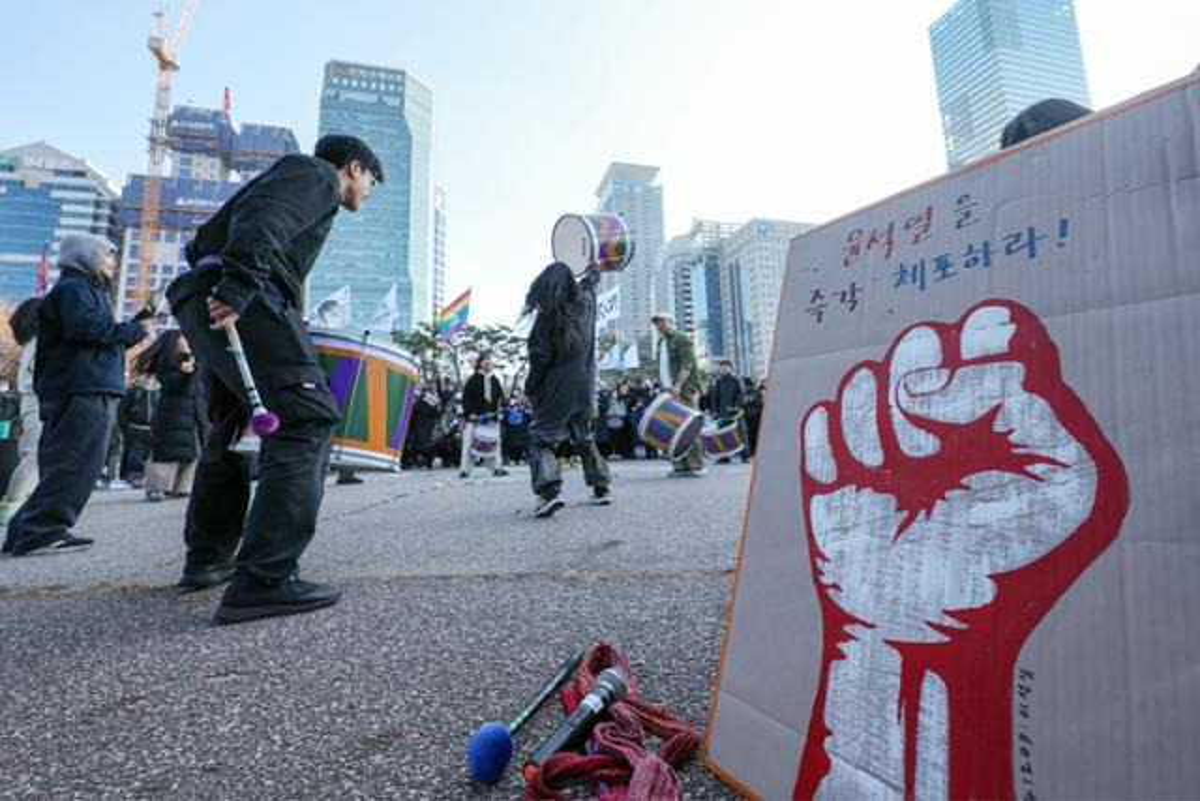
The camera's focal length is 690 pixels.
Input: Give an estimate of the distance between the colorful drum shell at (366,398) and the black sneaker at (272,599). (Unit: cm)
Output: The black sneaker at (272,599) lies at a distance from the colorful drum shell at (366,398) of about 81.8 cm.
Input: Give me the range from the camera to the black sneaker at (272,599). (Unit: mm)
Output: The range from the camera to the black sneaker at (272,599) is 1871 mm.
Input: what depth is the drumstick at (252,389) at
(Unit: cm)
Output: Relative to the camera, the drumstick at (252,389) sits at a depth of 184.6 cm.
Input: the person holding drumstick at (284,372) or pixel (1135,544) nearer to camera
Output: Of the person holding drumstick at (284,372) and pixel (1135,544), nearest the camera position is pixel (1135,544).
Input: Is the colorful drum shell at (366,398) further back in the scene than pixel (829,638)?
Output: yes
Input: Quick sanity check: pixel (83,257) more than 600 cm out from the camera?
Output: no
